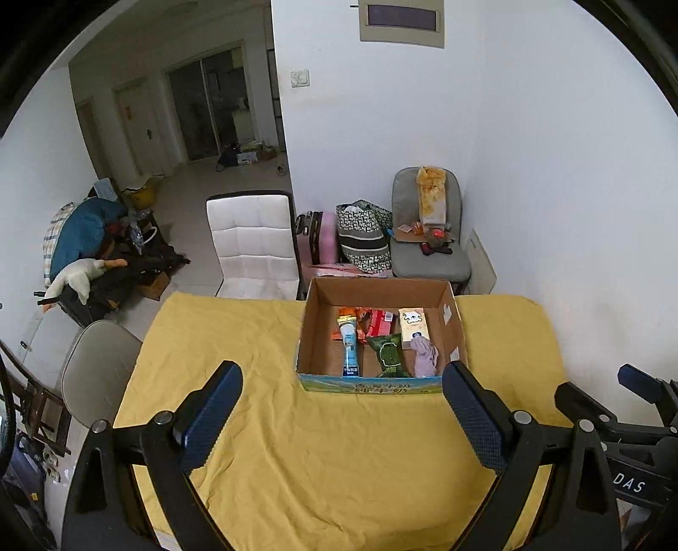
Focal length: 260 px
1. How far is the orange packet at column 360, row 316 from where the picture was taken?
About 24.2 inches.
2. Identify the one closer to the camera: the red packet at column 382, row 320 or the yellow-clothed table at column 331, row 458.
The yellow-clothed table.
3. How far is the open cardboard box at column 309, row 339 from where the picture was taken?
About 22.3 inches.
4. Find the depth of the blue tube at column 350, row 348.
About 21.4 inches.
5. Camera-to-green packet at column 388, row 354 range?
About 20.6 inches.
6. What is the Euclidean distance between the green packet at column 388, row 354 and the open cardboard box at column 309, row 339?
About 6.9 inches.
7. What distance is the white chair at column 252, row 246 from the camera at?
About 41.0 inches.
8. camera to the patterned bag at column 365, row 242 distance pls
About 47.6 inches.
